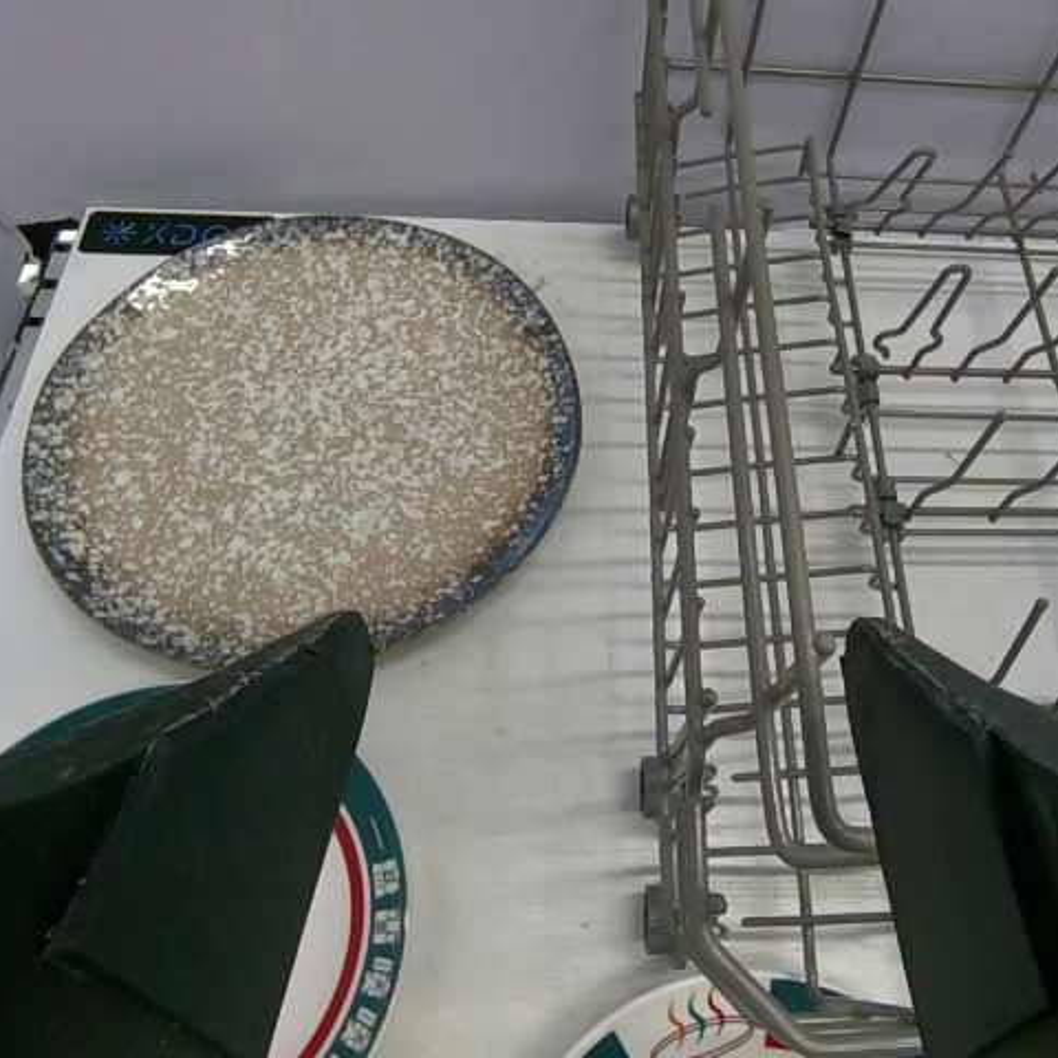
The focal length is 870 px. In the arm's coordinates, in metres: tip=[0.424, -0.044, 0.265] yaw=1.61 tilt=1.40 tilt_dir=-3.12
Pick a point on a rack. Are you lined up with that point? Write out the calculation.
Rack: at (951, 386)
Spot straight below the gripper: (567, 868)
Offset right in the image ≈ 0.205 m
Offset up in the image ≈ 0.259 m
Image right, in the arm's axes = (cos(yaw), sin(yaw)) = (cos(1.61), sin(1.61)) = (-0.039, 0.999)
Image up, in the arm's axes = (-sin(yaw), cos(yaw)) = (-0.999, -0.039)
Move = offset right * image right + offset up * image up = 0.205 * (-0.039, 0.999) + 0.259 * (-0.999, -0.039) = (-0.267, 0.195) m
New position = tip + move = (0.424, -0.044) + (-0.267, 0.195) = (0.157, 0.151) m
Distance to move = sqrt((-0.267)^2 + 0.195^2) = 0.331 m
Lined up (within 0.02 m)? 0.331 >= 0.02, so no
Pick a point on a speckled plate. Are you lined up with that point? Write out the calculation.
Speckled plate: at (320, 417)
Spot straight below the gripper: (567, 868)
Offset right in the image ≈ -0.140 m
Offset up in the image ≈ 0.218 m
Image right, in the arm's axes = (cos(yaw), sin(yaw)) = (cos(1.61), sin(1.61)) = (-0.039, 0.999)
Image up, in the arm's axes = (-sin(yaw), cos(yaw)) = (-0.999, -0.039)
Move = offset right * image right + offset up * image up = -0.140 * (-0.039, 0.999) + 0.218 * (-0.999, -0.039) = (-0.212, -0.148) m
New position = tip + move = (0.424, -0.044) + (-0.212, -0.148) = (0.212, -0.192) m
Distance to move = sqrt((-0.212)^2 + (-0.148)^2) = 0.259 m
Lined up (within 0.02 m)? 0.259 >= 0.02, so no
